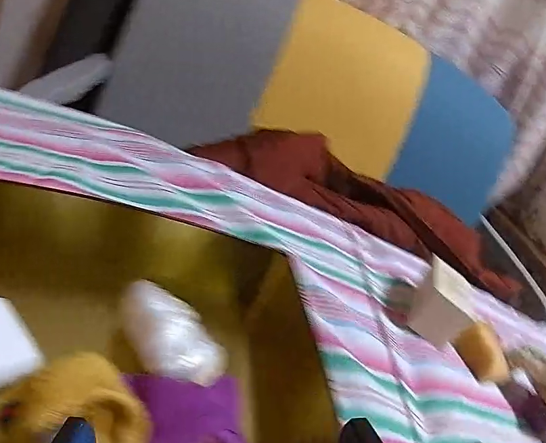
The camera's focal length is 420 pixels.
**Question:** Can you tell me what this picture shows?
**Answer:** A blurry view of an open gold-coloured box holding several items on a striped cloth, with a few small objects to the right and a grey, yellow and blue panelled shape behind.

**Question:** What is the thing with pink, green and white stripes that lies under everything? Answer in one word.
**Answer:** Cloth

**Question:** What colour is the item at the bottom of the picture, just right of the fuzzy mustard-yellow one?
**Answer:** Purple

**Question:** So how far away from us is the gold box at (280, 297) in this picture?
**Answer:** 11.0 inches

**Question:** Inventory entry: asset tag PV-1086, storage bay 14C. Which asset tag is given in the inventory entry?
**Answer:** PV-1086

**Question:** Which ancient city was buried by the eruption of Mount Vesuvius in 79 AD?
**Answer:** The Roman city of Pompeii was buried by that eruption.

